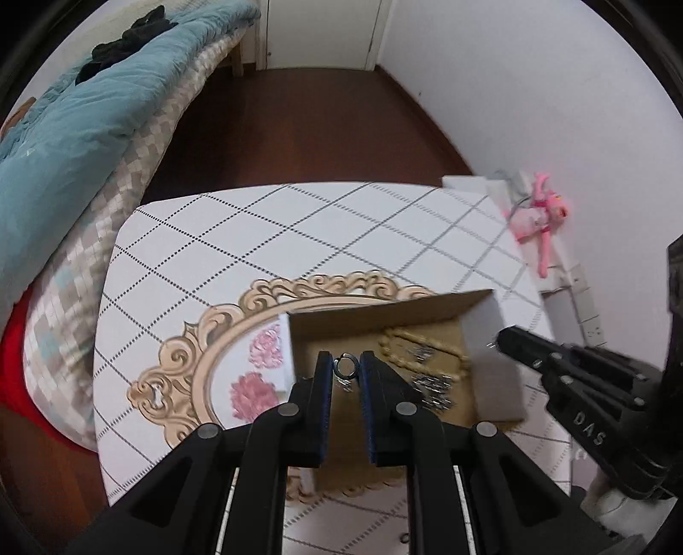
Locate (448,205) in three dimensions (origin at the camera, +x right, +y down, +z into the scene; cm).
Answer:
(14.2, -11.6, 32.6)

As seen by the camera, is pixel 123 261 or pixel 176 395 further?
pixel 123 261

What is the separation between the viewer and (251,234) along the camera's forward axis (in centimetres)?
26.1

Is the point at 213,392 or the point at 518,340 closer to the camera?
the point at 518,340

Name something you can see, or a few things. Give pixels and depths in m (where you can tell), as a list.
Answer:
- small black ring (346, 366)
- open cardboard box (376, 314): 0.192 m
- teal blanket (64, 128)

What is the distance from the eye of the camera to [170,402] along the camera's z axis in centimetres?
18.0

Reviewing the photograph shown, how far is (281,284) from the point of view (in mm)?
243

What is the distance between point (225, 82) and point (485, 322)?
198.6 cm

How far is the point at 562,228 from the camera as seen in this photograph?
1.906 ft

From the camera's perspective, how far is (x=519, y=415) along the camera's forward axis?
15.9cm

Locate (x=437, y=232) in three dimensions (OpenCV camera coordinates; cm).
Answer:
(11.4, -7.1, 30.1)

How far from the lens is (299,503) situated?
0.163 meters

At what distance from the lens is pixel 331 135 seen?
102.9cm

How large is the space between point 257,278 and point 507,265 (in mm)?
308

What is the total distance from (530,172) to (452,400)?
846mm

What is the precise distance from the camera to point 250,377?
20.4 centimetres

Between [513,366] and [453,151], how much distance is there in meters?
1.186

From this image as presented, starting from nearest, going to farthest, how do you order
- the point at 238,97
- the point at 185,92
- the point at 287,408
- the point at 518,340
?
the point at 287,408 → the point at 518,340 → the point at 185,92 → the point at 238,97
